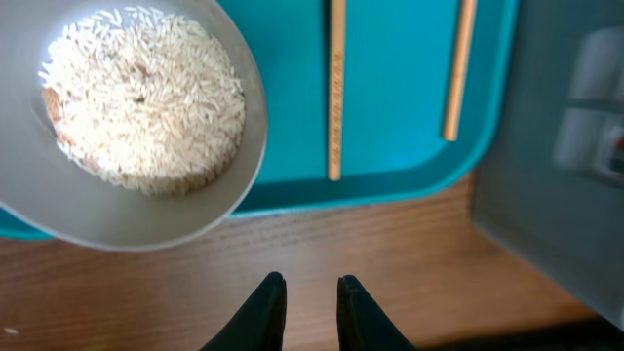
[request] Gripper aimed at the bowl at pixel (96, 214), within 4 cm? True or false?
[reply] false
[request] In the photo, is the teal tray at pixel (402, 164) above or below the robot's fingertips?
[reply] In the photo, the teal tray at pixel (402, 164) is above the robot's fingertips.
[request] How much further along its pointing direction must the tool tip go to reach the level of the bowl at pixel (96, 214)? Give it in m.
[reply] 0.054 m in the pointing direction.
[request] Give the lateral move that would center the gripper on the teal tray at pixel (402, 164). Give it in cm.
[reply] Estimate: 5.7 cm right.
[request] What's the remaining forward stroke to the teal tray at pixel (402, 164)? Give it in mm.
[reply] I'd say 114 mm.
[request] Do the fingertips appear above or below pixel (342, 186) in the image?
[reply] The fingertips appear below pixel (342, 186) in the image.
